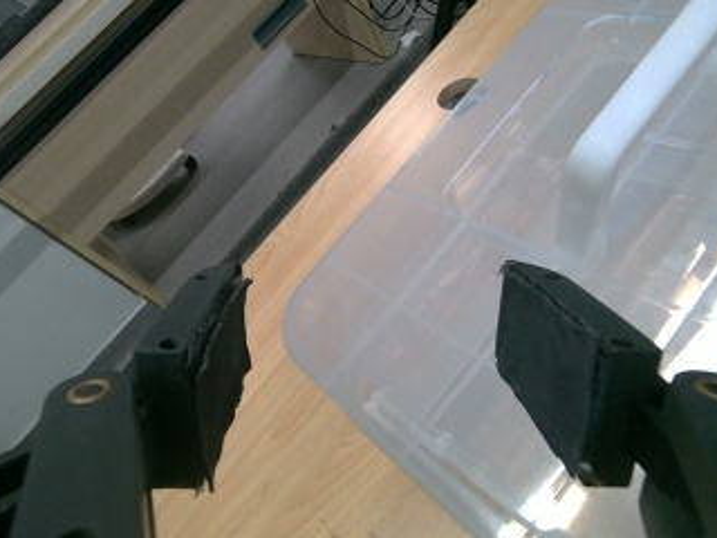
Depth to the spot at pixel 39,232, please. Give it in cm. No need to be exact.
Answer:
Somewhere near 120 cm.
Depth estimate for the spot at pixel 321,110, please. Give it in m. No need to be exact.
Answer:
Maybe 1.78 m.
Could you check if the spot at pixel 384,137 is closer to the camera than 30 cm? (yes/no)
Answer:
no
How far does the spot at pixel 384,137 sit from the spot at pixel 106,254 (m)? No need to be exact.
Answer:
Roughly 1.24 m in a straight line.
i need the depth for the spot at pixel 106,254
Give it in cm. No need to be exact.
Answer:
The depth is 147 cm.
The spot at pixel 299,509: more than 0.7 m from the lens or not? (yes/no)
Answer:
no
